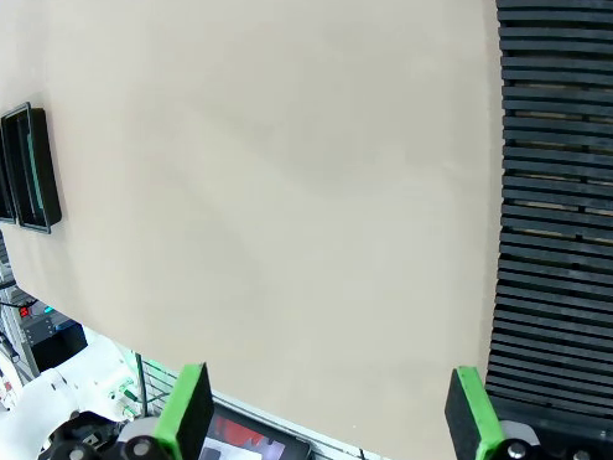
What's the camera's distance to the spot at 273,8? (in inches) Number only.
11.6
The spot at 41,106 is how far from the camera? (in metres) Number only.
0.541
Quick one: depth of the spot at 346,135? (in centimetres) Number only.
29.3
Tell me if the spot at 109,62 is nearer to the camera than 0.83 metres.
yes
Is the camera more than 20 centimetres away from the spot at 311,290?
yes
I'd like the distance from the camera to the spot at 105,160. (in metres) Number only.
0.470
